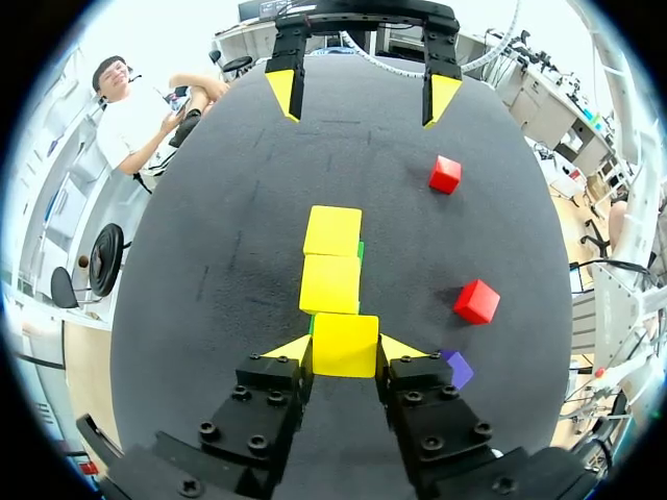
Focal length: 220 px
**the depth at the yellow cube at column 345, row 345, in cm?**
Roughly 10.1 cm

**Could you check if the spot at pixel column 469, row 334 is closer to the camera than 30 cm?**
Yes

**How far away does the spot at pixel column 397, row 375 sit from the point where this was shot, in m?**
Roughly 0.069 m

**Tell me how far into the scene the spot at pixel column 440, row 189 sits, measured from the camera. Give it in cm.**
Roughly 23.9 cm

